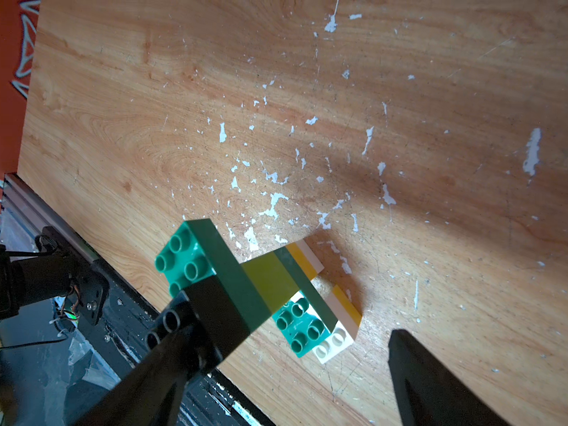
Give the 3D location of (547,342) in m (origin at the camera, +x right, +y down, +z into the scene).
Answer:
(0.167, 0.077, 0.149)

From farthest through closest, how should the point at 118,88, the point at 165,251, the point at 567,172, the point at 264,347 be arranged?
1. the point at 118,88
2. the point at 264,347
3. the point at 567,172
4. the point at 165,251

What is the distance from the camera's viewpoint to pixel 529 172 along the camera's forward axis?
148 mm

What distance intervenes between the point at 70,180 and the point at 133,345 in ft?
0.858

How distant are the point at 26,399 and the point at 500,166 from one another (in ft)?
2.729

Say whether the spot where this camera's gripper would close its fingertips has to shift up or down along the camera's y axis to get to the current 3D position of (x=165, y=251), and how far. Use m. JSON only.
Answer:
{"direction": "up", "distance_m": 0.031}

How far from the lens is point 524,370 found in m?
0.155

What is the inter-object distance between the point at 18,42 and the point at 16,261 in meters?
0.386

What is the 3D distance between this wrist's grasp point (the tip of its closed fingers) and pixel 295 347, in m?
0.073

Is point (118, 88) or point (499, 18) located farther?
point (118, 88)

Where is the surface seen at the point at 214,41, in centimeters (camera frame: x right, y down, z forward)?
(-7.4, -17.0, 25.2)

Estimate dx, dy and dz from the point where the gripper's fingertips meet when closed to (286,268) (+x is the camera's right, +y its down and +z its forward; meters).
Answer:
(-0.001, -0.014, 0.068)

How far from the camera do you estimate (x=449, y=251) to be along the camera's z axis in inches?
6.66

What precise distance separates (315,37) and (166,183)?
22.0 cm

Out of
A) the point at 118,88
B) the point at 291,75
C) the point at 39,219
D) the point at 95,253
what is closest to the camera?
the point at 291,75

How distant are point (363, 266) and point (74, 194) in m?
0.445

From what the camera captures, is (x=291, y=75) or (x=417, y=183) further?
(x=291, y=75)

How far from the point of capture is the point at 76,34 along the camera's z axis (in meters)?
0.364

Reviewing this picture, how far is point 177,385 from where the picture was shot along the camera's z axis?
88mm

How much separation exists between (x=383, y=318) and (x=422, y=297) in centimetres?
3.4

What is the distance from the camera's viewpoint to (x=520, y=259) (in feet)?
0.500

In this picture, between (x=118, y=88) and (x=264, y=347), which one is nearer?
(x=264, y=347)

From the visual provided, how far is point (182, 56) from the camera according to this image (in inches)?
10.70

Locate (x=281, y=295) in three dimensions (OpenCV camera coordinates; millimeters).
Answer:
(-1, 45, 142)

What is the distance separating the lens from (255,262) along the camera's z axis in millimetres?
144

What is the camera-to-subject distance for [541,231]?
147 mm

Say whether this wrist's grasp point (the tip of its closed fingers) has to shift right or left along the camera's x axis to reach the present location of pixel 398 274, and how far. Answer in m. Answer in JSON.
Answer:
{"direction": "right", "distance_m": 0.087}
